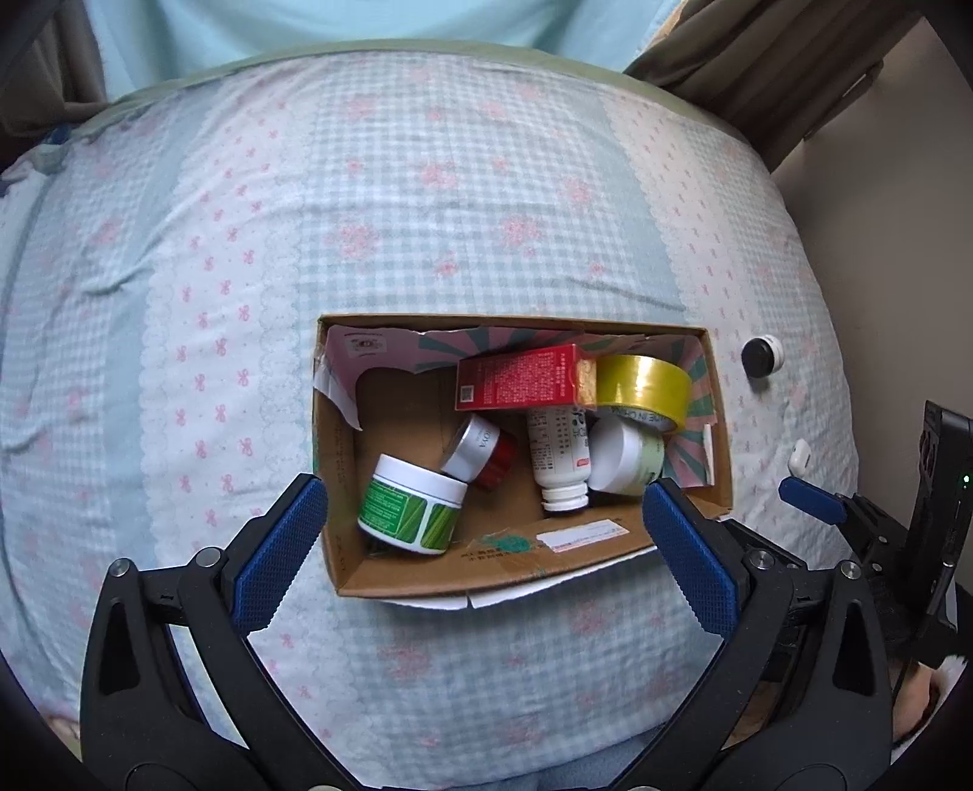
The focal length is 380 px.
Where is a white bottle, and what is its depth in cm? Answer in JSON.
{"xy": [555, 429], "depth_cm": 28.8}
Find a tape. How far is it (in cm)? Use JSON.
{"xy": [640, 388], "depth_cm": 26.8}
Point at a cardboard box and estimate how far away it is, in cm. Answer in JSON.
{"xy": [407, 415], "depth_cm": 29.9}
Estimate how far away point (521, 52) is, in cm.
45.6
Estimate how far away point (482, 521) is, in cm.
29.6
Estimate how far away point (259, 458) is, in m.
0.262
